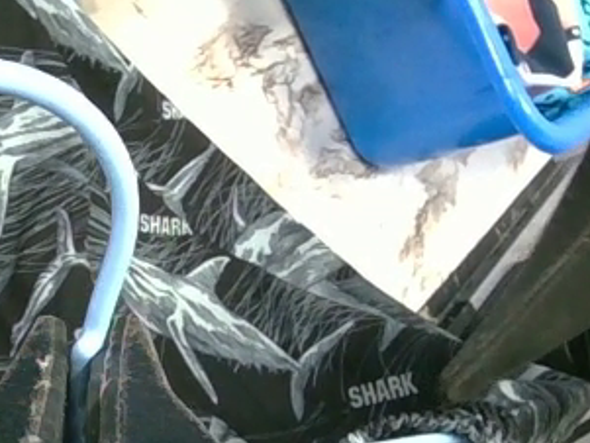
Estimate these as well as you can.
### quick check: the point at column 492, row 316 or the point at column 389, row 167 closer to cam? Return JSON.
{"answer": "point at column 492, row 316"}

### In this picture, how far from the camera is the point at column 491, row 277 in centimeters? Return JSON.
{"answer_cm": 65.8}

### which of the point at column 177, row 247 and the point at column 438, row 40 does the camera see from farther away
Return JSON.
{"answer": "point at column 438, row 40"}

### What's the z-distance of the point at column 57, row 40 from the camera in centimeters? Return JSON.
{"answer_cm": 32.7}

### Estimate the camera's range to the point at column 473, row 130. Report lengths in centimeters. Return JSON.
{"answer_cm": 52.4}

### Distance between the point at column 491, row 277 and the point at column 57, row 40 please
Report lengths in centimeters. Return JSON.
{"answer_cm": 42.1}

